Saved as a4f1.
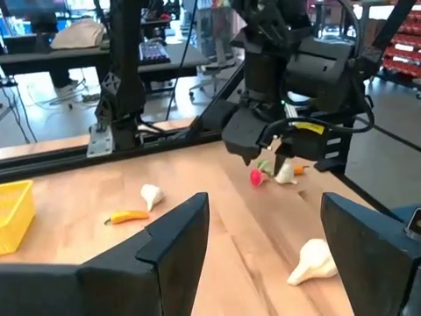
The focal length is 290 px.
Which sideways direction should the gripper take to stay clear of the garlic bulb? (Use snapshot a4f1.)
left
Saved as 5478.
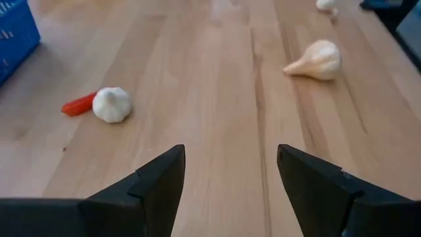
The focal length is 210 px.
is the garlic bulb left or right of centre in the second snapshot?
left
